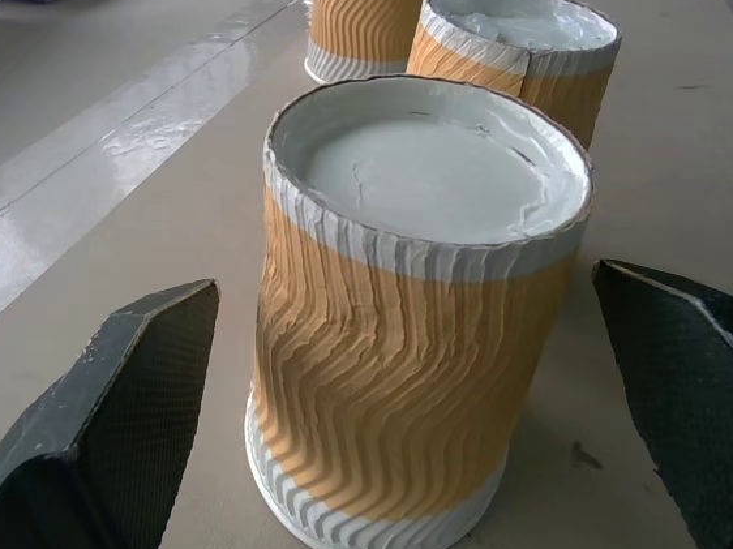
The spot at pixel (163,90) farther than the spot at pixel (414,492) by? 16.0 cm behind.
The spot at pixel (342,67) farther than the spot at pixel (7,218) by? 8.8 cm behind.
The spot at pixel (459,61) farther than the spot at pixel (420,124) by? 2.5 cm behind.
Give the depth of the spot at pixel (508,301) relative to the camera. It's about 7.5 cm away.
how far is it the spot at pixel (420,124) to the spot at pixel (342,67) Approximately 18.5 cm.
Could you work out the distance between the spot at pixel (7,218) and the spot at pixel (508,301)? Around 17.9 cm.
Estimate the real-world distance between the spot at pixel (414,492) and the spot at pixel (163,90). Straight line: 23.7 cm.
